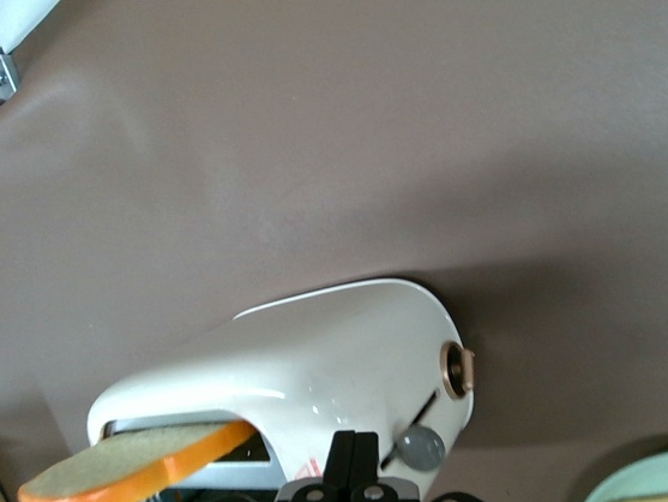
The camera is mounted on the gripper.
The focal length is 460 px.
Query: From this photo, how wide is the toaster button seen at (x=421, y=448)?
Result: About 0.9 inches.
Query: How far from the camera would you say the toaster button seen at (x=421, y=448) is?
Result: About 8.6 inches.
